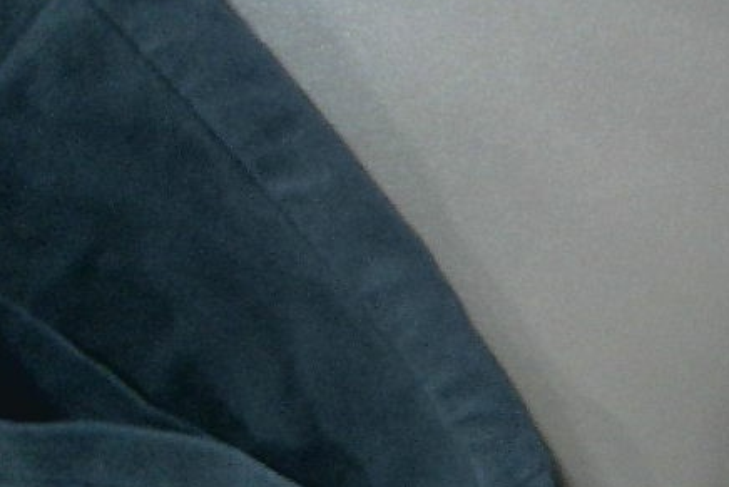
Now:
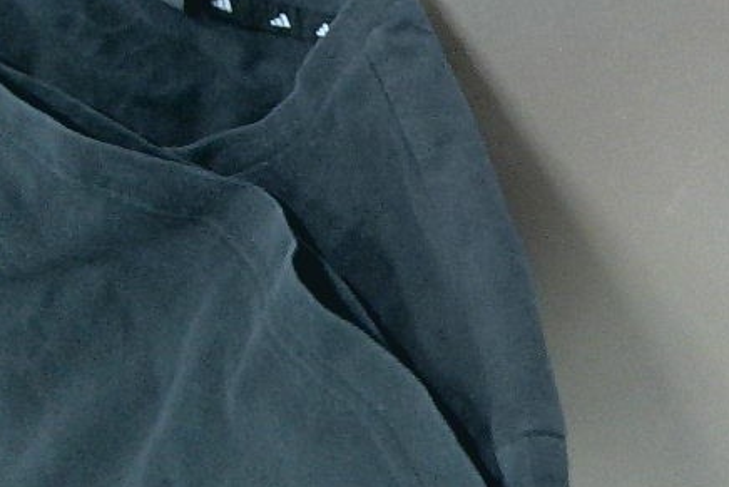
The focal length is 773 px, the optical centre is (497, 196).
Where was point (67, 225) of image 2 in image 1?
out of view
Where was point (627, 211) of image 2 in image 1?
[641, 340]
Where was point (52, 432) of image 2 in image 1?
out of view
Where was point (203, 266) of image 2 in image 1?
out of view
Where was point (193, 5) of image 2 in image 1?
out of view
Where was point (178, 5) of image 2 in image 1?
out of view
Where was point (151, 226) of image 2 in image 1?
out of view
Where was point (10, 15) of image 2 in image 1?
out of view
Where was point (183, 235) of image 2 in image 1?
out of view
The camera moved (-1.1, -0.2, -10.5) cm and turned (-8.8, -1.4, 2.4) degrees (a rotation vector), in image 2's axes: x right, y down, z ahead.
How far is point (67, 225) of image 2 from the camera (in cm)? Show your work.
Match in image 1: out of view, so can't triangulate
Depth ≈ 26.0 cm
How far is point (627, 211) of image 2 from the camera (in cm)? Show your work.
Match in image 1: (641, 340)
Lens distortion: small
Corrected for the turn = (641, 340) rotated by (8.8, 1.4, -2.4) degrees = (662, 214)
Disparity in x = 662 - 627 = 35 px
Pixels from centre = 662 - 497 = 165 px
Depth = (focal length · move right - pixels from centre · move ahead) / disparity = (773 · (-1.1) - 165 · (-10.5)) / 35 = (-850.3 - (-1732.5)) / 35 = 882.2 / 35 = 25.2 cm
